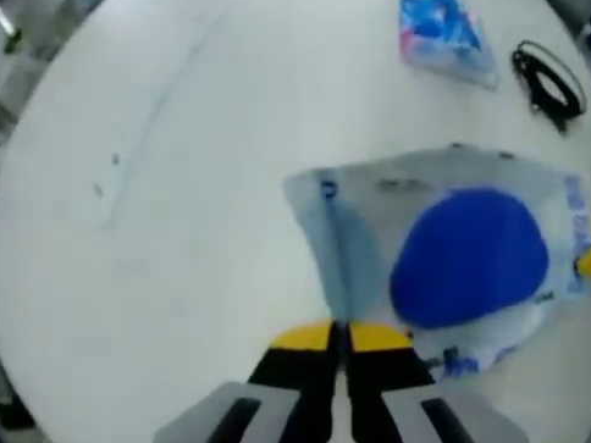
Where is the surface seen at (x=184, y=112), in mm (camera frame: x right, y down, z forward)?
(-102, -94, 203)

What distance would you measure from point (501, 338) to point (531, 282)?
41 mm

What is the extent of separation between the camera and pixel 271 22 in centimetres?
21.9

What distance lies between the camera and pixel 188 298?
16.8cm

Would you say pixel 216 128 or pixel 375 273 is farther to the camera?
pixel 216 128

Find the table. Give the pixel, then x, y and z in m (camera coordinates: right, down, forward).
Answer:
(180,171), at (-0.093, -0.038, 0.190)

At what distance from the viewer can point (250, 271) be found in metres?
0.166

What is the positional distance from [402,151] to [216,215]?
13.9 centimetres

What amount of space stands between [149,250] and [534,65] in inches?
17.32

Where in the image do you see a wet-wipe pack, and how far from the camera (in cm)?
[442,262], 12.2 cm

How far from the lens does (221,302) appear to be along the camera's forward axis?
0.165m

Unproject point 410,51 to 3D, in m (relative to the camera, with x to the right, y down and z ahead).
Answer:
(0.096, -0.151, 0.176)

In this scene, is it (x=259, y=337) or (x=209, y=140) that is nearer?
(x=259, y=337)

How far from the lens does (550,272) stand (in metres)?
0.105

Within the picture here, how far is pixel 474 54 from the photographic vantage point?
0.147 metres

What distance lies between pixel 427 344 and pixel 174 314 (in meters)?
0.169

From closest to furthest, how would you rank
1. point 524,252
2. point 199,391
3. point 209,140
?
point 524,252, point 199,391, point 209,140

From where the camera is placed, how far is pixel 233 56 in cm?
21.1

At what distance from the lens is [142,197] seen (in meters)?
0.191
